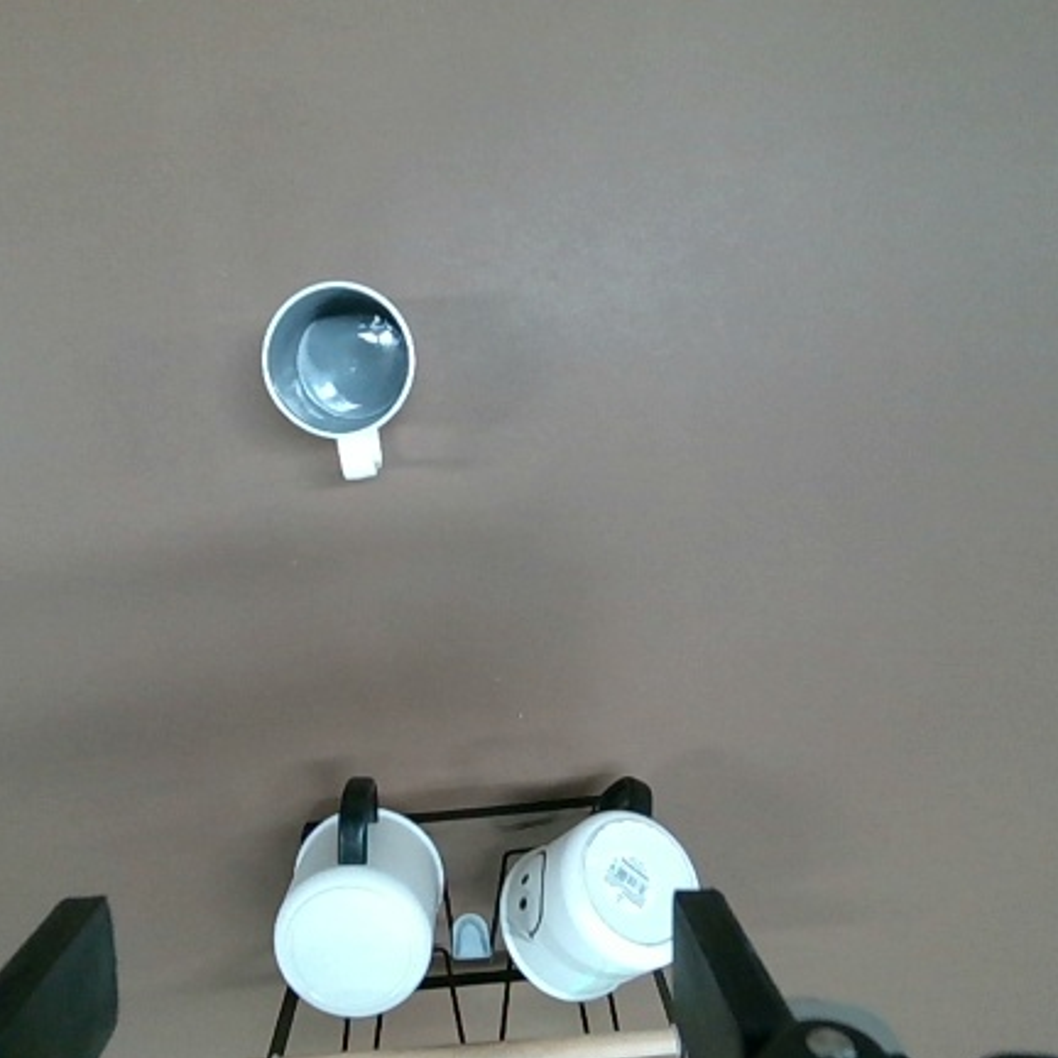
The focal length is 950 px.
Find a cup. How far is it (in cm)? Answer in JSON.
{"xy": [589, 897], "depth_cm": 49.7}
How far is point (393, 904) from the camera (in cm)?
50.0
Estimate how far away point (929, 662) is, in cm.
63.8
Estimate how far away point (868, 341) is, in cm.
59.7
